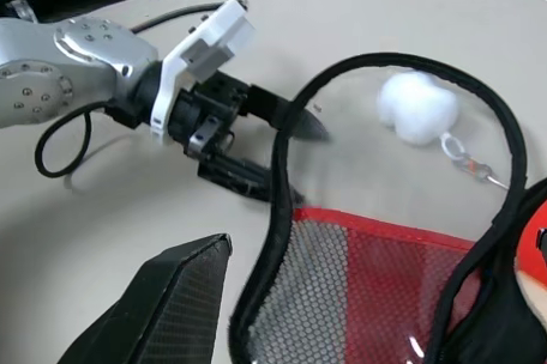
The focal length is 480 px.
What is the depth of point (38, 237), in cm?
35.0
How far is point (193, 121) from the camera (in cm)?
34.5
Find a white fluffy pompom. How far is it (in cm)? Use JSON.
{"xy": [421, 111], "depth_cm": 38.6}
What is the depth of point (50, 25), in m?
0.336
